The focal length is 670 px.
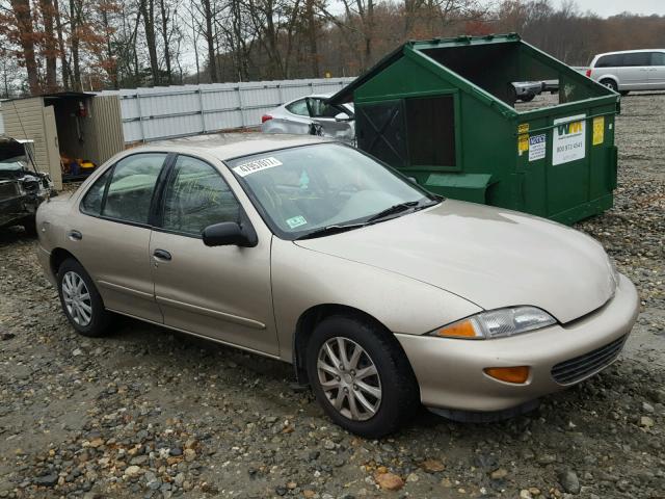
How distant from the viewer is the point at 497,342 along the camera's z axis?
9.64 ft

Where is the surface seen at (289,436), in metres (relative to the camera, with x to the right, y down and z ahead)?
(-0.23, 0.98, 3.53)

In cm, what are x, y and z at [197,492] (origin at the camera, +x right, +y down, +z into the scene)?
(-62, 112, 312)

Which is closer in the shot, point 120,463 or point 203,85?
point 120,463

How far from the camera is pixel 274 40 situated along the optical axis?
39.1m

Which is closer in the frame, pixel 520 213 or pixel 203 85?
pixel 520 213

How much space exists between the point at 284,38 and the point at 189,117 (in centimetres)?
2088

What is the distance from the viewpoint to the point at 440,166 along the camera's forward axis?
705 centimetres

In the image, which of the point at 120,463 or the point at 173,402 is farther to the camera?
the point at 173,402

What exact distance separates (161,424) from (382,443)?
1282 millimetres

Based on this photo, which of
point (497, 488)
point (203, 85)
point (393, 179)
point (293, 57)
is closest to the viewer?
point (497, 488)

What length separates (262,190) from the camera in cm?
395

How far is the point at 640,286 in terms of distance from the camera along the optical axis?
215 inches

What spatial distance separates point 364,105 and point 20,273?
14.2 ft

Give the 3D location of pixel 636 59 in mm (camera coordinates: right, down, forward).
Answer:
(11704, -7303, 25969)

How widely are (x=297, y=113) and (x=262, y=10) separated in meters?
25.1

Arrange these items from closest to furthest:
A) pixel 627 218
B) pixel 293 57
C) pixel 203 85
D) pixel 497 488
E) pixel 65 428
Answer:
pixel 497 488 < pixel 65 428 < pixel 627 218 < pixel 203 85 < pixel 293 57

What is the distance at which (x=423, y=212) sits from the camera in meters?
4.09

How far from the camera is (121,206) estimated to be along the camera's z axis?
15.5 feet

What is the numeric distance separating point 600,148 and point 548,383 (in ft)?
17.1

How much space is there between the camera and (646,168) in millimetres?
11156

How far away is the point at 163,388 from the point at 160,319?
1.51 ft

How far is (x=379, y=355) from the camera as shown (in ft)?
10.3
